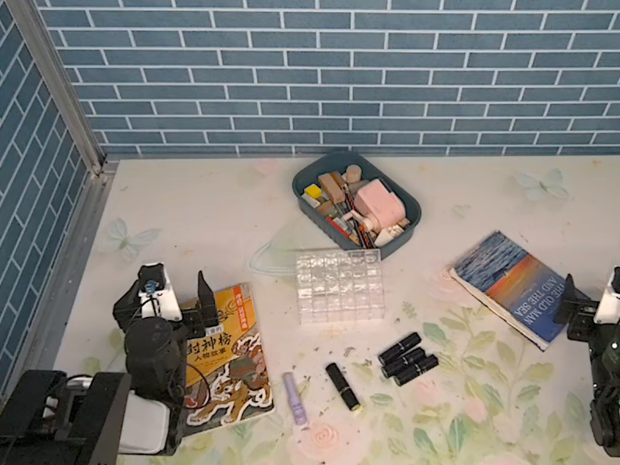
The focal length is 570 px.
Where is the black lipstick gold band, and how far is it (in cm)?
(350, 398), 89.1 cm
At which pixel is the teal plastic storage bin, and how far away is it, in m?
(349, 197), 1.119 m
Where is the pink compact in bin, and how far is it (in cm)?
(374, 200), 106.8 cm
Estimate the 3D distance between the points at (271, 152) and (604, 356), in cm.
79.2
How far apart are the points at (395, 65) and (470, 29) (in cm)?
15.1
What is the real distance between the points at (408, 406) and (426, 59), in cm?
61.8
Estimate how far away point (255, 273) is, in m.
1.051
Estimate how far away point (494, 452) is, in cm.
85.3
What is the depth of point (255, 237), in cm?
110.0
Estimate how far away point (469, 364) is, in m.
0.941
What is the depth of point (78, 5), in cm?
99.8
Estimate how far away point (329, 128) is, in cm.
121.7
